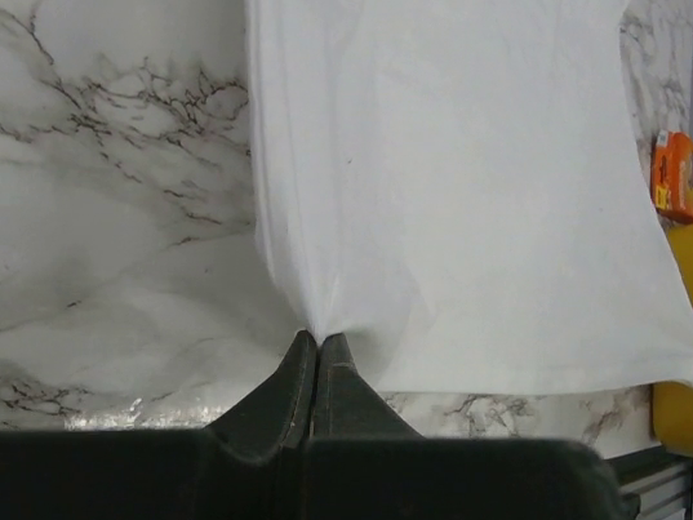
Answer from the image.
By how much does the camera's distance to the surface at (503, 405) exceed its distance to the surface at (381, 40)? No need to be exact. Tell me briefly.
9 centimetres farther.
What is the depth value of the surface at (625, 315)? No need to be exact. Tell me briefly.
Maybe 44 centimetres.
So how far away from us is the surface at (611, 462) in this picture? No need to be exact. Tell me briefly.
Close to 54 centimetres.
